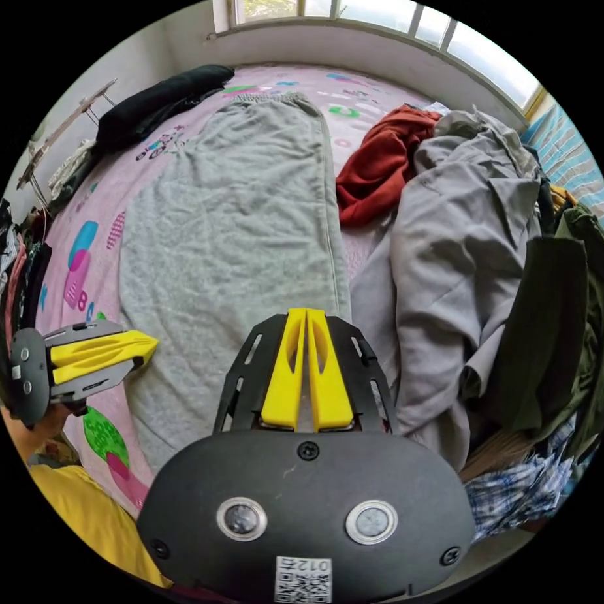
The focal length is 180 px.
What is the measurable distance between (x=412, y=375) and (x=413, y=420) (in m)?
0.05

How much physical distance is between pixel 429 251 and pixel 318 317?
14.4cm

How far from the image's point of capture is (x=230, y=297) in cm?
20.6

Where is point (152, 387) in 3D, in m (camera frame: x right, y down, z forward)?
(-0.186, 0.103, 0.166)

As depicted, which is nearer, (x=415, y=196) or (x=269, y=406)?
(x=269, y=406)

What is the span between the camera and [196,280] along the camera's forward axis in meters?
0.21

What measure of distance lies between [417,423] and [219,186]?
1.318ft

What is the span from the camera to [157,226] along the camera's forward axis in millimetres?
220

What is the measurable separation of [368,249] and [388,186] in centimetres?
9.6

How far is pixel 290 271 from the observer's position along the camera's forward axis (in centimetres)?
21.6

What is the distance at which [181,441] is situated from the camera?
0.16 metres

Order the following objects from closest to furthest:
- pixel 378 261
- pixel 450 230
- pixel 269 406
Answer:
pixel 269 406
pixel 450 230
pixel 378 261

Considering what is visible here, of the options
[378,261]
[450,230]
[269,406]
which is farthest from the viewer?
[378,261]

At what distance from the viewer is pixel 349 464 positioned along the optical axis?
38 mm

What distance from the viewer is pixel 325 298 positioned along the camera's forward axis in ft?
0.64

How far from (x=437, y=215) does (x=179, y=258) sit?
1.056 feet

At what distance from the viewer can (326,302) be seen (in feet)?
0.64

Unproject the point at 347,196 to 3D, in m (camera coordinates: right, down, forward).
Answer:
(0.064, -0.149, 0.232)

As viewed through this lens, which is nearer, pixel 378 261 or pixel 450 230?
pixel 450 230

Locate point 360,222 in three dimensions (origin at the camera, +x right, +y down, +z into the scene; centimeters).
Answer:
(7.8, -10.9, 22.9)

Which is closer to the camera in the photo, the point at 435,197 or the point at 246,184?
the point at 435,197

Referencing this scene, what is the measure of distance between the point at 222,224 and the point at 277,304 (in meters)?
0.13

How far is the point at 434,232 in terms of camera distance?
0.16 metres
